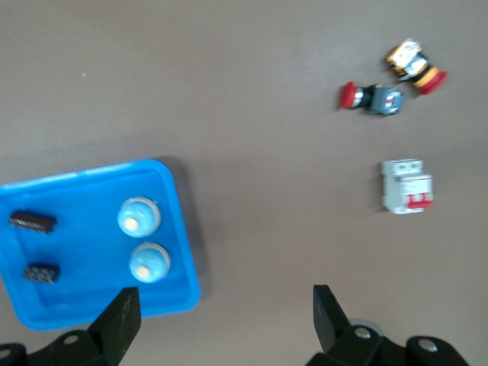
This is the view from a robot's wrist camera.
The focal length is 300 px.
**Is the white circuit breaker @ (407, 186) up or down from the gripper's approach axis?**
Shift up.

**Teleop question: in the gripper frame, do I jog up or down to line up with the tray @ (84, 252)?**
Move down.

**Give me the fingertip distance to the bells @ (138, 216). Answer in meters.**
The gap is 0.331 m.

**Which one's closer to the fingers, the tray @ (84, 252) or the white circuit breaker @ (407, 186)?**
Closer one's the white circuit breaker.

